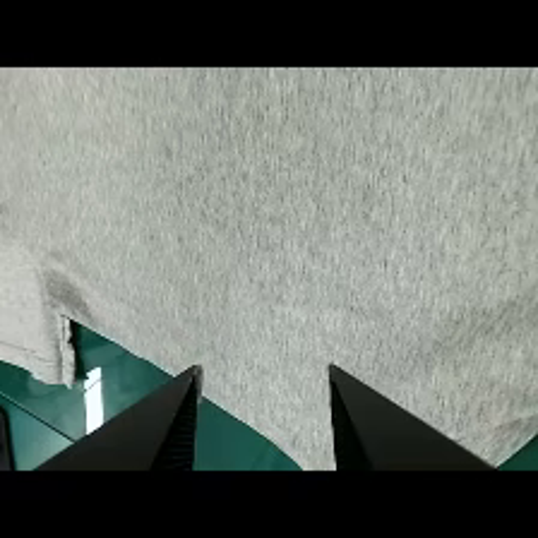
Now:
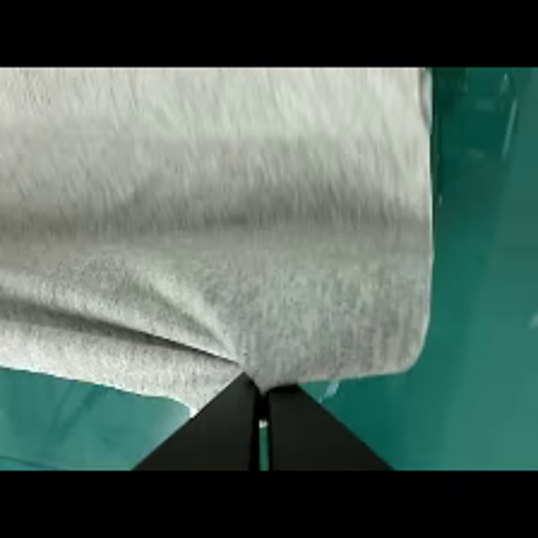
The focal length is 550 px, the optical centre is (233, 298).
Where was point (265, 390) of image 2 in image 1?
on the gripper
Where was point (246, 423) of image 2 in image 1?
on the gripper
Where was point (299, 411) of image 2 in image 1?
on the gripper
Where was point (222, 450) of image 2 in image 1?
on the gripper
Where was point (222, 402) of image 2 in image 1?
on the gripper
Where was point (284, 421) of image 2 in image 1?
on the gripper
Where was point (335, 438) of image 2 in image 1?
on the gripper
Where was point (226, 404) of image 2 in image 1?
on the gripper
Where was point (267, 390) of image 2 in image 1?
on the gripper
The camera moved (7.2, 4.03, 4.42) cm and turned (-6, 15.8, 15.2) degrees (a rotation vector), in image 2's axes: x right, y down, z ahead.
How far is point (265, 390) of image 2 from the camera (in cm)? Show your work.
In image 1: it moves with the camera, so can't triangulate
Depth ≈ 14.7 cm
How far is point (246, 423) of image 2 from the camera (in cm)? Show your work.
In image 1: it moves with the camera, so can't triangulate
Depth ≈ 12.4 cm
